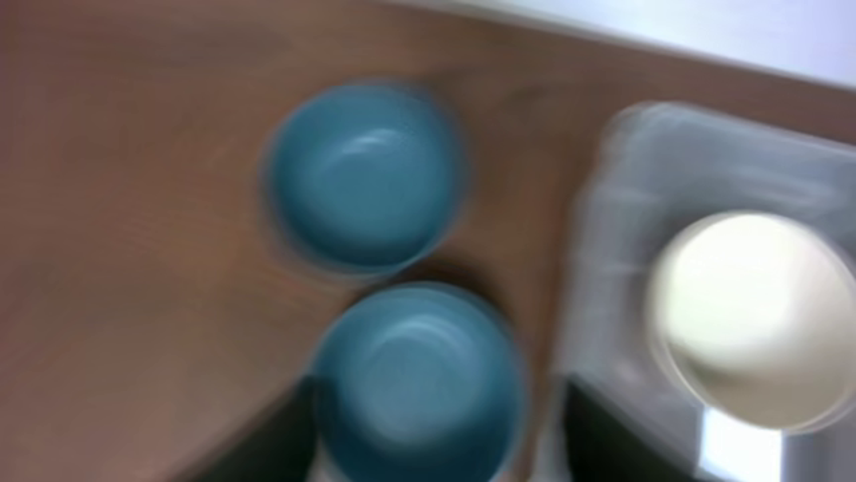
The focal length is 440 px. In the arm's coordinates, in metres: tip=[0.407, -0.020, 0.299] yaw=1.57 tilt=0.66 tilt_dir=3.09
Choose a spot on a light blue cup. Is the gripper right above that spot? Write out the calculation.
Light blue cup: at (417, 367)
Going straight down, the gripper lands at: (414, 346)
Gap right in the image ≈ 0.003 m
Gap up in the image ≈ -0.019 m
Image right, in the arm's axes = (cos(yaw), sin(yaw)) = (cos(1.57), sin(1.57)) = (0.001, 1.000)
Image up, in the arm's axes = (-sin(yaw), cos(yaw)) = (-1.000, 0.001)
Move = gap right × image right + gap up × image up = 0.003 × (0.001, 1.000) + (-0.019) × (-1.000, 0.001) = (0.019, 0.003) m
Target = tip + move = (0.407, -0.020) + (0.019, 0.003) = (0.426, -0.017) m
Length of the move = √(0.019² + 0.003²) = 0.019 m
Lined up (within 0.02 m)? 0.019 < 0.02, so yes
